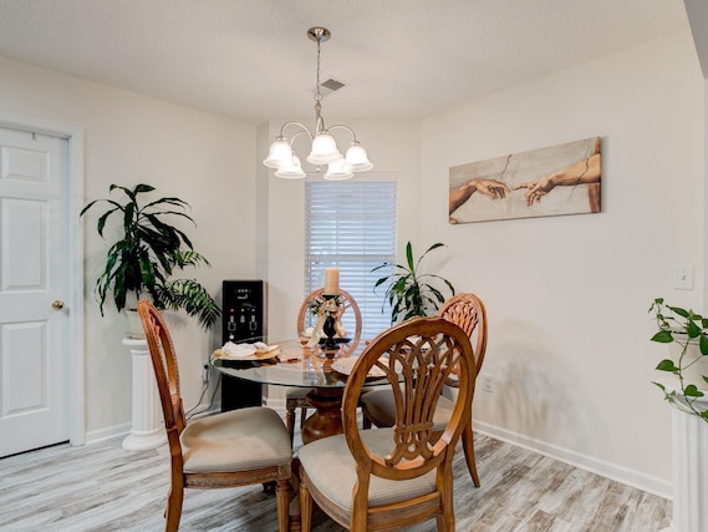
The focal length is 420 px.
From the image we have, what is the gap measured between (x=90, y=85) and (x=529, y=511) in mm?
3689

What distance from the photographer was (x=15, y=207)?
8.59ft

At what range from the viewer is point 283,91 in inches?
117

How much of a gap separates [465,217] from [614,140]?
40.7 inches

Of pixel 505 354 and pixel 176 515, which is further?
pixel 505 354

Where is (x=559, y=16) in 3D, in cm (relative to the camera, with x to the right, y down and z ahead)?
(101, -123, 204)

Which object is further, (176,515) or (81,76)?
(81,76)

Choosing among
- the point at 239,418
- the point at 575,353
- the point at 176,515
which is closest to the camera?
the point at 176,515

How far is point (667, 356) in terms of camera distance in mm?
2184

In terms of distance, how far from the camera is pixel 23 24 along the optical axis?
217cm

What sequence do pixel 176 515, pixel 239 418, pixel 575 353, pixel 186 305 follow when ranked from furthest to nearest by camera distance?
pixel 186 305 > pixel 575 353 > pixel 239 418 > pixel 176 515

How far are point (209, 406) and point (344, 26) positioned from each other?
298 centimetres

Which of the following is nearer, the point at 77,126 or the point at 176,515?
the point at 176,515

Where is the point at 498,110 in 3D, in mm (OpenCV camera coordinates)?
(1018, -1097, 2919)

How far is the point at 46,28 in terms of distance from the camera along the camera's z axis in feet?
7.23

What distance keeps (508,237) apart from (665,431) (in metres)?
1.39

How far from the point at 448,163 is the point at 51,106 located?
275 cm

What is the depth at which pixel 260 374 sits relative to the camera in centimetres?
179

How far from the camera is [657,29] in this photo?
213 cm

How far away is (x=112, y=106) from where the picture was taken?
9.66 ft

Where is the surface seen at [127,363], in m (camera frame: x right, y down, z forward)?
(-1.64, 0.70, 3.02)

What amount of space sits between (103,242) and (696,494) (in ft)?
11.4

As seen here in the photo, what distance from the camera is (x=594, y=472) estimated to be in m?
2.41
